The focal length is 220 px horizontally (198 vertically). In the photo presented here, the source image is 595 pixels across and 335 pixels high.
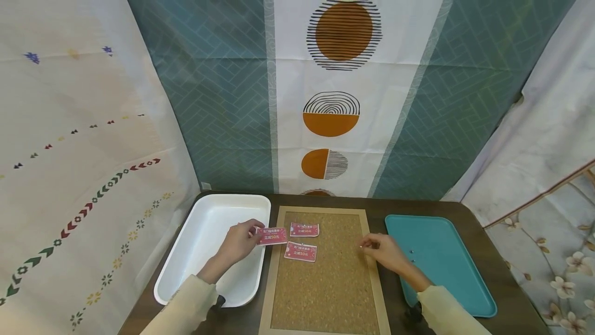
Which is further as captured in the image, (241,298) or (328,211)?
(328,211)

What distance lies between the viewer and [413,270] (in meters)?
0.496

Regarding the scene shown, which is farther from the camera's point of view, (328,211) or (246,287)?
(328,211)

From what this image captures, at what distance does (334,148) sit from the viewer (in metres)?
0.669

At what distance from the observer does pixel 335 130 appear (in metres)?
0.627

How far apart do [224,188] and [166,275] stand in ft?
1.152

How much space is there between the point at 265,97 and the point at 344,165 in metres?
0.338

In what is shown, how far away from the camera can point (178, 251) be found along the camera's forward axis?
61.0cm

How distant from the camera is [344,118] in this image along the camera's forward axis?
23.68 inches

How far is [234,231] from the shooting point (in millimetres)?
524

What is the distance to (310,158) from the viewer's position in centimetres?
70.0

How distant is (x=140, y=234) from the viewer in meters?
0.598

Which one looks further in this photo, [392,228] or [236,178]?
[236,178]

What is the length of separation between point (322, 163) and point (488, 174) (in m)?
0.521

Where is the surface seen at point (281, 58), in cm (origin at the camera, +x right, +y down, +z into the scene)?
(-4.4, -27.7, 49.8)

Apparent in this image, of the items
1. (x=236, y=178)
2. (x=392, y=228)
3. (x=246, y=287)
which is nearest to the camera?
(x=246, y=287)

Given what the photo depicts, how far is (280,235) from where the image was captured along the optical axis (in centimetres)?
61.4

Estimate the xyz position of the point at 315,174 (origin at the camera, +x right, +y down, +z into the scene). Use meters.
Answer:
(0.050, 0.023, 0.747)

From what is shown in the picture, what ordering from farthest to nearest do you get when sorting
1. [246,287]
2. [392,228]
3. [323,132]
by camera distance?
[392,228] → [323,132] → [246,287]

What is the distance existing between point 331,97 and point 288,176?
327 millimetres

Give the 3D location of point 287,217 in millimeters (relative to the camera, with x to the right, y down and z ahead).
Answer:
(-43, 184, 742)

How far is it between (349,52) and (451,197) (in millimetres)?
665

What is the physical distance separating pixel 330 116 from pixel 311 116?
53 mm
